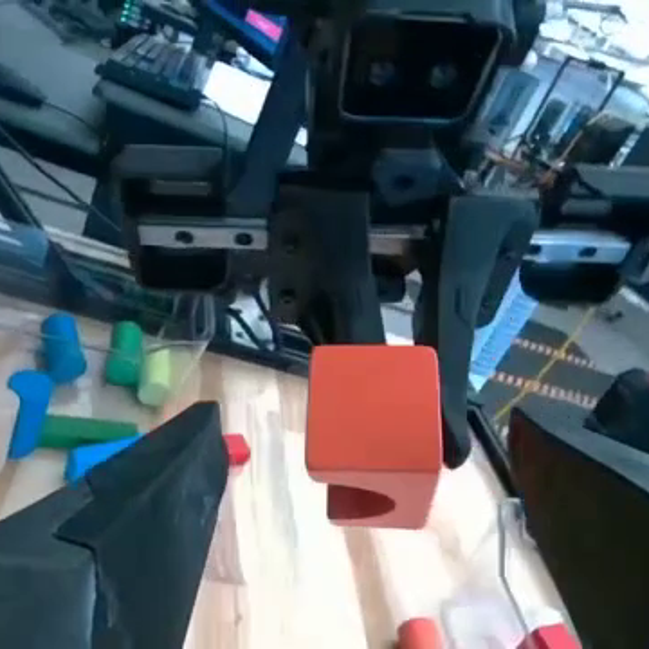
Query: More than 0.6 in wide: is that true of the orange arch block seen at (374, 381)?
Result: Yep
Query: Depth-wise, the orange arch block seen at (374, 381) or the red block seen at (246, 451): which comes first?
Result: The orange arch block
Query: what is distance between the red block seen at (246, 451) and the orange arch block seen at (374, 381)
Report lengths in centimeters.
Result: Roughly 40.1 cm
